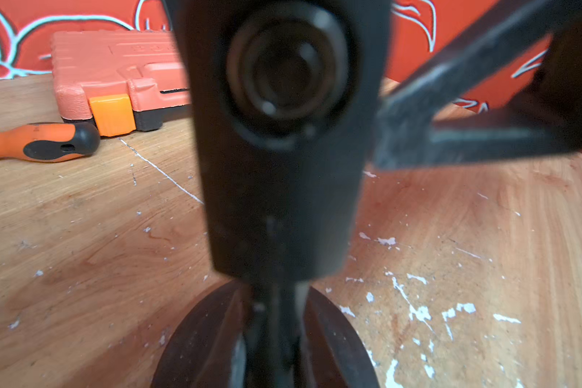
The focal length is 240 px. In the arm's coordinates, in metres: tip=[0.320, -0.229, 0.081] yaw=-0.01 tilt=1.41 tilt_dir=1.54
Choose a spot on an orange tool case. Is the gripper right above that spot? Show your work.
Orange tool case: pixel (119, 75)
Where the gripper would land: (254, 367)
Gap right in the picture ≈ -0.158 m
Gap up in the picture ≈ 0.210 m
Picture right, in the arm's axes = (cos(yaw), sin(yaw)) = (cos(-0.01), sin(-0.01)) = (1.000, -0.010)
Picture up, in the arm's axes = (-sin(yaw), cos(yaw)) = (0.010, 1.000)
Move = gap right * picture right + gap up * picture up = -0.158 * (1.000, -0.010) + 0.210 * (0.010, 1.000) = (-0.156, 0.212) m
New position = tip + move = (0.320, -0.229) + (-0.156, 0.212) = (0.164, -0.017) m
Distance to move = sqrt((-0.156)^2 + 0.212^2) = 0.263 m
Lined up (within 0.02 m)? 0.263 >= 0.02, so no
